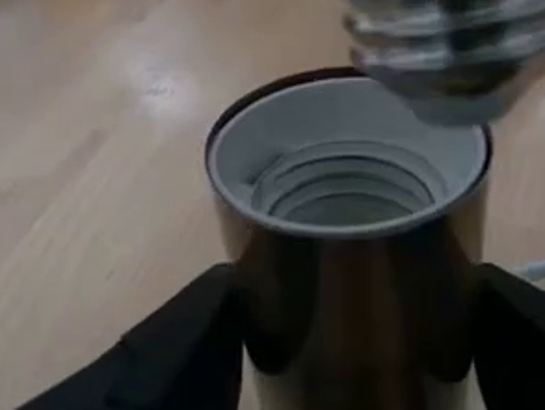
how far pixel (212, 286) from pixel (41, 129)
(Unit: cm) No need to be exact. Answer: Estimated: 20 cm.
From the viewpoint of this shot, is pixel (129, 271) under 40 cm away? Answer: yep
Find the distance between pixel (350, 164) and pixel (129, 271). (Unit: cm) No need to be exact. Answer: Roughly 10 cm.
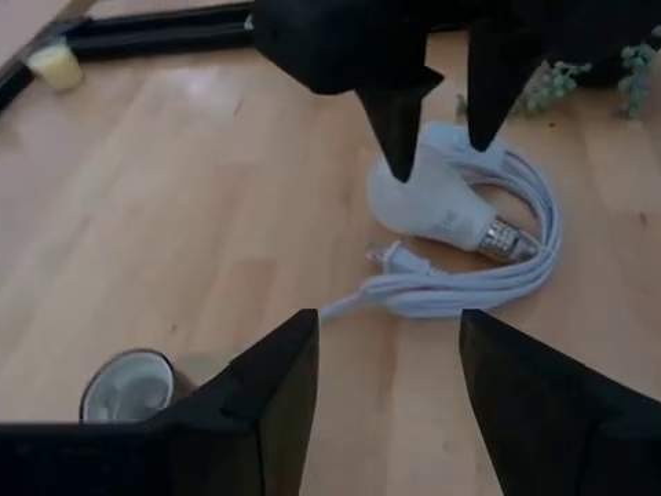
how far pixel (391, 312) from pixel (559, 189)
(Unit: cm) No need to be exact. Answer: Estimated: 15 cm.
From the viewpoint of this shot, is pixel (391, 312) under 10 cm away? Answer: nope
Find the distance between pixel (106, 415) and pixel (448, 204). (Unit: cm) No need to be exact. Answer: Roughly 21 cm.
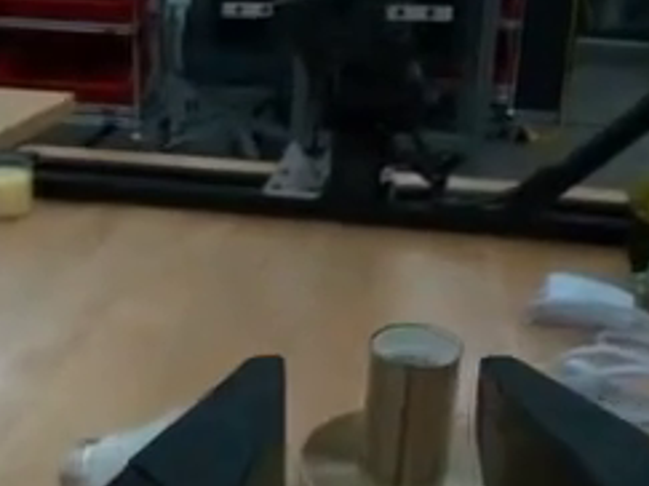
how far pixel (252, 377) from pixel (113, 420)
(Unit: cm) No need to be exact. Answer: Estimated: 38 cm.
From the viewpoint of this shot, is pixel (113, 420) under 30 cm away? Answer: nope
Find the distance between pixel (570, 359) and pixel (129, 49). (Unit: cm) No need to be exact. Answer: Roughly 308 cm.
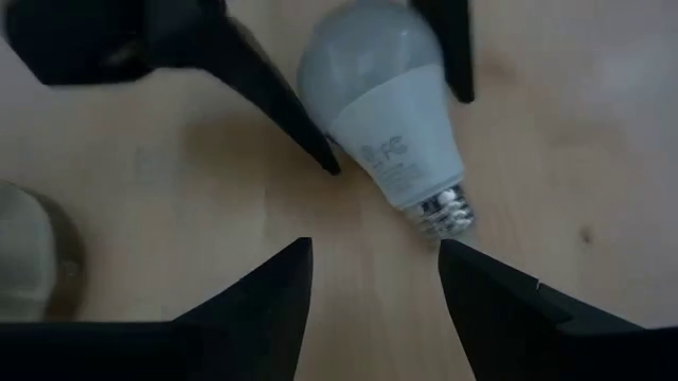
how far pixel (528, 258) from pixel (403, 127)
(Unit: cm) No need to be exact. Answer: Estimated: 8 cm.
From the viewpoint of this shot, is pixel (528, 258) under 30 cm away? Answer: yep
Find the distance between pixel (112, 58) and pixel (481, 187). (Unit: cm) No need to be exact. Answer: Roughly 15 cm.
